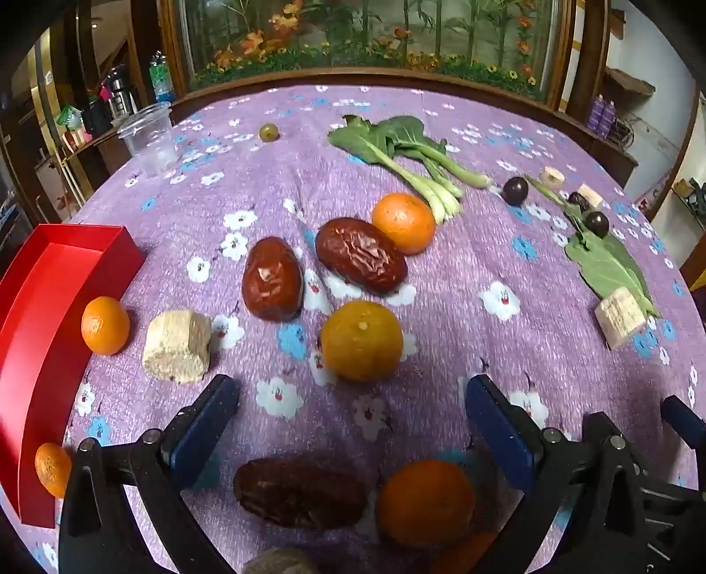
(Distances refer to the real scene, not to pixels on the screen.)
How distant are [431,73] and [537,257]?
1156 mm

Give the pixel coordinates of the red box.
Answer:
(53, 274)

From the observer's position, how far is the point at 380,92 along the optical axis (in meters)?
0.411

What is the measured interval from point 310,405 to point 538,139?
53.3 cm

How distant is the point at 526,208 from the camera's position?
197mm

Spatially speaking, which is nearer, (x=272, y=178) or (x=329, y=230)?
(x=329, y=230)

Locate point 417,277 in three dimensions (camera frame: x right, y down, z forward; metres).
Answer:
(0.037, -0.011, 0.149)

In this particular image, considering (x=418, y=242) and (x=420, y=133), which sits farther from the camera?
(x=420, y=133)

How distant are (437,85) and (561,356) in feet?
3.944

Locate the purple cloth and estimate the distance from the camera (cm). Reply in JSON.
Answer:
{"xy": [486, 274], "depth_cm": 14.8}

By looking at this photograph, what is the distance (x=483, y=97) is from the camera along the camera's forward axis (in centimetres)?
84.2

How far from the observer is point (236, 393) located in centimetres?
10.5

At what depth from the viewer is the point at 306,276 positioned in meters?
0.134

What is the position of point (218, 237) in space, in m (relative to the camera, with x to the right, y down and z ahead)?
(-0.094, -0.042, 0.171)

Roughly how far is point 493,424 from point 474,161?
10.54 inches

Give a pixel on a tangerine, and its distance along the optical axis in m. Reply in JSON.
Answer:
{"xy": [362, 340], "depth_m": 0.098}

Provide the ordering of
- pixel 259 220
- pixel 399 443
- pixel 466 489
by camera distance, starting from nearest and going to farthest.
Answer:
pixel 466 489
pixel 399 443
pixel 259 220

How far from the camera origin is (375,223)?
0.144m

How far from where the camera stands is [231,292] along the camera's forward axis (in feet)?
0.469

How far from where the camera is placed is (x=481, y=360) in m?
0.118
